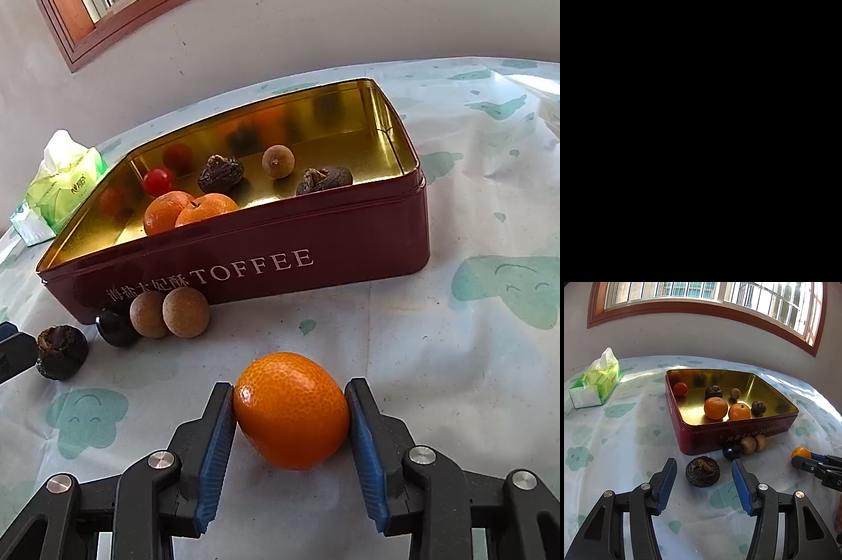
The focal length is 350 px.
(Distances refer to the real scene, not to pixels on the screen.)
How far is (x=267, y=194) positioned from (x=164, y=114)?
69.5 centimetres

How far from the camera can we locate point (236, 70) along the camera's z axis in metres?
0.647

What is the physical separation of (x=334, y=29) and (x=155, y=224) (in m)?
0.553

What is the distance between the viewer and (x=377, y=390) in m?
0.123

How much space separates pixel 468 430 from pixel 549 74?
48.7 centimetres

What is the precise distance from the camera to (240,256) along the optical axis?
0.159m

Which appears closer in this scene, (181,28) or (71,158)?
(71,158)

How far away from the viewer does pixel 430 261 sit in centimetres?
15.8

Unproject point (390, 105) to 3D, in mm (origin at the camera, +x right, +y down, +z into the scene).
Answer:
(66, -106, 186)

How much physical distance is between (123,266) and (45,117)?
3.657 feet

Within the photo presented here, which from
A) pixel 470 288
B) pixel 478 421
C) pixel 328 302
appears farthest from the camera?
pixel 328 302

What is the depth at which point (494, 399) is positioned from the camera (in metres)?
0.103

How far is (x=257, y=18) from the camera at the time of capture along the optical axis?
54.7 cm

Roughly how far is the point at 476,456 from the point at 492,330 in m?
0.053

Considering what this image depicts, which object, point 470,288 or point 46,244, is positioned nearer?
point 470,288

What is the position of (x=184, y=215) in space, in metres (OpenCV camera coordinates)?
(-0.057, -0.039, 0.201)

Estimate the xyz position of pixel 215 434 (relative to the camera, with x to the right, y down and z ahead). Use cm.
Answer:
(-1.8, 4.1, 8.7)

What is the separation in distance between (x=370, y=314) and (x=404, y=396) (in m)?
0.042

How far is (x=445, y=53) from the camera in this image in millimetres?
484

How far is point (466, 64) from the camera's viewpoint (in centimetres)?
37.3

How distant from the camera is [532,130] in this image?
18.9cm

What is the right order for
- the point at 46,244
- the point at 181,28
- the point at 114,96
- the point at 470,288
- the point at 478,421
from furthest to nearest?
the point at 114,96, the point at 181,28, the point at 46,244, the point at 470,288, the point at 478,421

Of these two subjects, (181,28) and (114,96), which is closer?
(181,28)
